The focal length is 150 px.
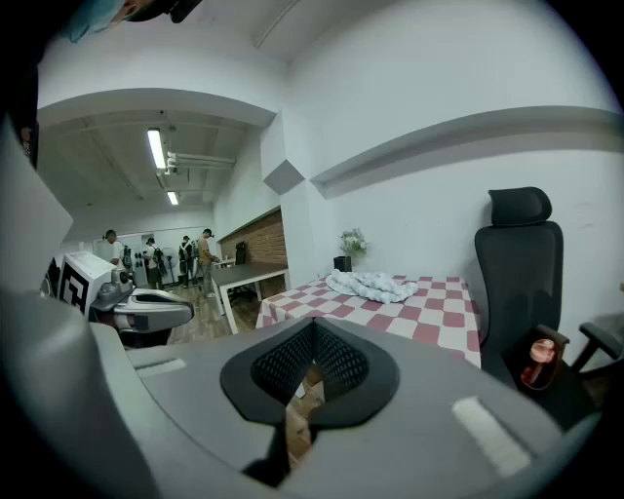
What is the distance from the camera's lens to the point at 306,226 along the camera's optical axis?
110.7 centimetres

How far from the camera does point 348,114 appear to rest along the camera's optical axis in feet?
2.380

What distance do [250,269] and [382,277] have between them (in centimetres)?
167.3

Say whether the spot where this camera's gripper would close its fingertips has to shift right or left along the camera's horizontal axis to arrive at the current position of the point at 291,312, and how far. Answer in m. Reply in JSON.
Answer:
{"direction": "left", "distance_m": 0.082}

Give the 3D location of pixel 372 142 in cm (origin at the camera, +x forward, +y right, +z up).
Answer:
(66.7, 31.9, 55.8)

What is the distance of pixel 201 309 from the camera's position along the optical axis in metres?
2.287

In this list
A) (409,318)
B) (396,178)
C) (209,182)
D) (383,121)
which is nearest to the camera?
(409,318)

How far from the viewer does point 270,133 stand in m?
1.083

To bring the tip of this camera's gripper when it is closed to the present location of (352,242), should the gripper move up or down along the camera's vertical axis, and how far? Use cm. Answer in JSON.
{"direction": "up", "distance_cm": 7.4}

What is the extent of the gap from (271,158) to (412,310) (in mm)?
1357

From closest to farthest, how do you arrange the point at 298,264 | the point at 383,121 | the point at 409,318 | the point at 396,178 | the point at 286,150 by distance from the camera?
the point at 409,318 < the point at 383,121 < the point at 396,178 < the point at 286,150 < the point at 298,264

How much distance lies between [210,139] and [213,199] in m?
3.435

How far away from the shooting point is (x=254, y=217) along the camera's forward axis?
80.04 inches

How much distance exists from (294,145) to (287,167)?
189mm

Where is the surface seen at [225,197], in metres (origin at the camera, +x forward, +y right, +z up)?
(3.340, -2.274, 1.243)

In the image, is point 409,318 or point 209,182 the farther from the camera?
point 209,182

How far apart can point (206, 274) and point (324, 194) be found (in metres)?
3.699

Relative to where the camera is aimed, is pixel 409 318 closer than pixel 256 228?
Yes

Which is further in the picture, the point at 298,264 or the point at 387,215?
the point at 298,264

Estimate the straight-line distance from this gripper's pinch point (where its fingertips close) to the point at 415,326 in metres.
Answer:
0.400

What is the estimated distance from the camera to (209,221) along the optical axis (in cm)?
518.5

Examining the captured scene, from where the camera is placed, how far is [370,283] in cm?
55.6

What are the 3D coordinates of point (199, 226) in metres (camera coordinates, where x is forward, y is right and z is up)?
(4.936, -4.562, 0.754)

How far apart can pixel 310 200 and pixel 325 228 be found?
0.248 meters

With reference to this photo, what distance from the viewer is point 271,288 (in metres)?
2.241

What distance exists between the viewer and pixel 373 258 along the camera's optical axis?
36.64 inches

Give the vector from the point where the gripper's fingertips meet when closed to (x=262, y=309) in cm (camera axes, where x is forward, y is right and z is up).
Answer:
(56.2, -24.6, -26.4)
